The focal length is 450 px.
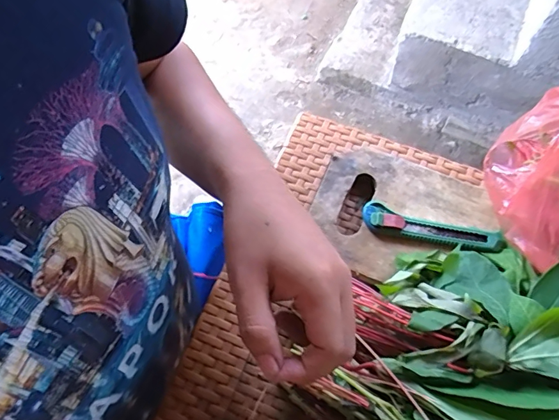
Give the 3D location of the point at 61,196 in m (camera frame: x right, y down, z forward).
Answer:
(-0.108, -0.007, 0.222)

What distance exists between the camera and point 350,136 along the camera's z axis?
55.0cm

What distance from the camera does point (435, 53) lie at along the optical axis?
4.389 feet

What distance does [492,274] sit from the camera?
17.10 inches

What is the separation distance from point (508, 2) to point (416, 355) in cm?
142.2

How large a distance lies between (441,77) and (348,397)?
4.174ft

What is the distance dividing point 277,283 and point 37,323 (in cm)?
13.8

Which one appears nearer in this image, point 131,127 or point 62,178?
point 62,178

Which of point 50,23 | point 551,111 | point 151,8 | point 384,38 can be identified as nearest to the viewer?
point 50,23

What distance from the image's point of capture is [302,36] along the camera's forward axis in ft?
5.800

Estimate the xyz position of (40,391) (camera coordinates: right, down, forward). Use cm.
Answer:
(-13.3, 10.1, 24.8)

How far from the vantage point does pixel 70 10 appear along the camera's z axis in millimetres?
216

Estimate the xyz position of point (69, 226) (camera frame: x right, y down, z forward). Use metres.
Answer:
(-0.108, 0.009, 0.230)

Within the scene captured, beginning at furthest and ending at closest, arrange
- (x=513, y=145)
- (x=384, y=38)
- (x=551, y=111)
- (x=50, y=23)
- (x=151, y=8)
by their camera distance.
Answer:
(x=384, y=38) → (x=513, y=145) → (x=551, y=111) → (x=151, y=8) → (x=50, y=23)

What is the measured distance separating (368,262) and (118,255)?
0.274 meters

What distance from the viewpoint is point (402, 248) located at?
468 mm

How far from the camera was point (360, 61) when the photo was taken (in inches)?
61.73

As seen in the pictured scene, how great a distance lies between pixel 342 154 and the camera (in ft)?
1.701

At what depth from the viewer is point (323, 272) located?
289 mm

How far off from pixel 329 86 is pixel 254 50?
324 millimetres

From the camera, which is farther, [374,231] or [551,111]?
[374,231]

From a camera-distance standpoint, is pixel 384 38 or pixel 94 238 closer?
pixel 94 238

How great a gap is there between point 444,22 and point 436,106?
270mm
